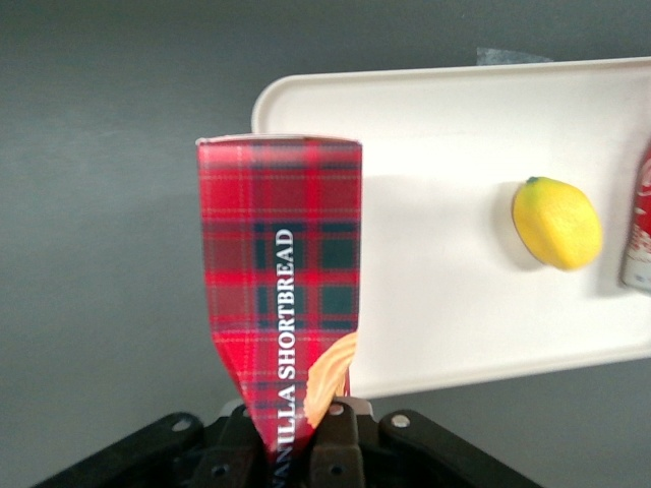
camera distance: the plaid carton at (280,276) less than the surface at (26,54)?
Yes.
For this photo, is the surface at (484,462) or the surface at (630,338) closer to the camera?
The surface at (484,462).
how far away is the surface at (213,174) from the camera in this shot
9.4cm.
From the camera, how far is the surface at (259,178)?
9.5cm.
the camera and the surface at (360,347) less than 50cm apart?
Yes.
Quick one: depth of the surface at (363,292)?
33.7cm.
